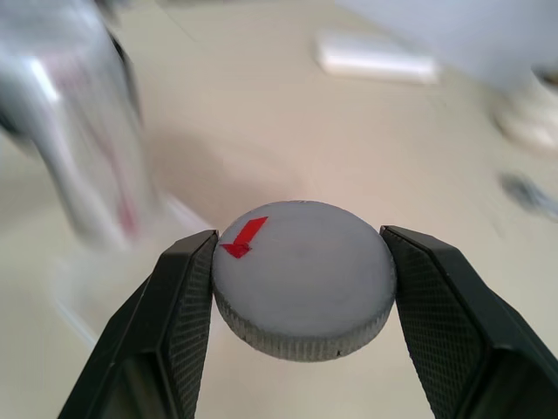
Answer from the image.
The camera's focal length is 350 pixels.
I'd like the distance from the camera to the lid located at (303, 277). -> 8.5 cm.
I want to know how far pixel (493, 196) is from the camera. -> 37.5 cm.
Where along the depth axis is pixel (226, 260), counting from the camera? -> 8.9 cm.
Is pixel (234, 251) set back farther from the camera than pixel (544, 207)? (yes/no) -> No.
